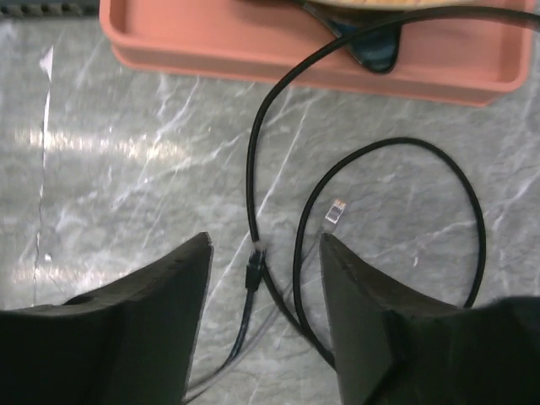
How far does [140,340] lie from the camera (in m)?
0.076

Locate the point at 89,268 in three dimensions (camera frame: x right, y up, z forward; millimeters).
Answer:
(-161, -58, 283)

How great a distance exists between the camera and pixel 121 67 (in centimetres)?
27.7

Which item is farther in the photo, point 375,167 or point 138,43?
point 375,167

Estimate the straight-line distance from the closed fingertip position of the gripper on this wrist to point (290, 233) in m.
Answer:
0.153

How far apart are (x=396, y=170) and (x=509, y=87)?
0.113 metres

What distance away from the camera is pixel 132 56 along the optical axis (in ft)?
0.855

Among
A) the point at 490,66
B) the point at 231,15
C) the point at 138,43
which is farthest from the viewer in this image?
the point at 490,66

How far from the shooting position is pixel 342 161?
0.984 ft

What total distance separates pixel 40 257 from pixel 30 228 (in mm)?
26

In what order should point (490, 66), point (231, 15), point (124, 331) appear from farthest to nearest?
point (490, 66) → point (231, 15) → point (124, 331)

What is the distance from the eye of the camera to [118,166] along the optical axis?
0.281 meters

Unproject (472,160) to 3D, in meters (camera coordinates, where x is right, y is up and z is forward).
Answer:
(0.189, 0.039, 0.317)

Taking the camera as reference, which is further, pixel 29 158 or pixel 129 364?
pixel 29 158

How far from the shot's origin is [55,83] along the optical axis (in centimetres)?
27.2

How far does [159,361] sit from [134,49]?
0.773 feet

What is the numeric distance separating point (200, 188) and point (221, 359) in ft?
0.513

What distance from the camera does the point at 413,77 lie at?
270 mm

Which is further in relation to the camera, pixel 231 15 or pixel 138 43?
pixel 231 15

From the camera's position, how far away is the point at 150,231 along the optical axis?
0.942 feet

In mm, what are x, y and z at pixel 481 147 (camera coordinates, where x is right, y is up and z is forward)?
(198, 52, 317)

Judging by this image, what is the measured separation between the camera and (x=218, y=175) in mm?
291

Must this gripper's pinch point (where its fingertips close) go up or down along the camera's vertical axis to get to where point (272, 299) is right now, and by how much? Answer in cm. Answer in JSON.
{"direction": "down", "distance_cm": 7.1}

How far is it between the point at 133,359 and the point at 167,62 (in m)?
0.249

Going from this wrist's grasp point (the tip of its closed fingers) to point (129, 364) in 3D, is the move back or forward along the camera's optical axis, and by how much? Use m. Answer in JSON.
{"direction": "back", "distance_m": 0.079}

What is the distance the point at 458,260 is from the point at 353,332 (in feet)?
0.928

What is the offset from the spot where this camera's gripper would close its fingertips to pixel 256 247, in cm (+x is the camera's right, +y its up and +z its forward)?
(-1.2, -2.2, 13.9)
